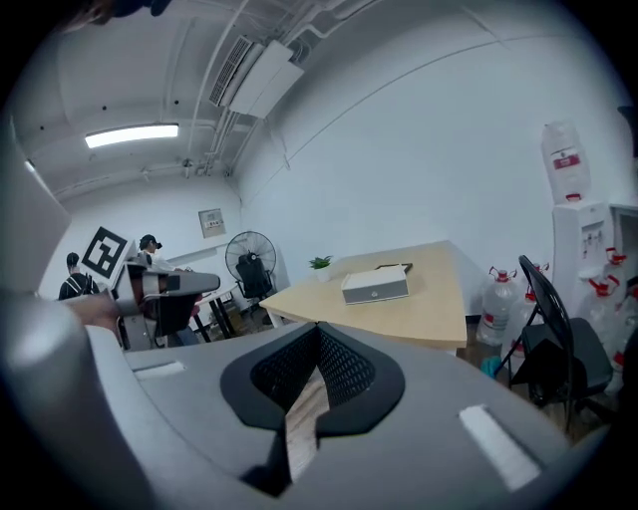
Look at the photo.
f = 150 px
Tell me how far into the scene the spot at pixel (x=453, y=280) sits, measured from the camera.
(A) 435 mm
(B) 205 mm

A

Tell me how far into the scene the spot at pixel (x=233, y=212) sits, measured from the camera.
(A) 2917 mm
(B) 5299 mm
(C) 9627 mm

A

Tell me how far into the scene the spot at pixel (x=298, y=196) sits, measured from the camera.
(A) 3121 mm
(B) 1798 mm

B

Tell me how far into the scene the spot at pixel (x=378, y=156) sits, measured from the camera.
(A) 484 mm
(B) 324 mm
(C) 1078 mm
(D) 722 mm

C

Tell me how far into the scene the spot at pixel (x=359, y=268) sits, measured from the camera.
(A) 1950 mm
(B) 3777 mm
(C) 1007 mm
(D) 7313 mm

C

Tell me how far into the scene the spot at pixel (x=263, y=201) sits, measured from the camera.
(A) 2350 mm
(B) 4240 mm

A

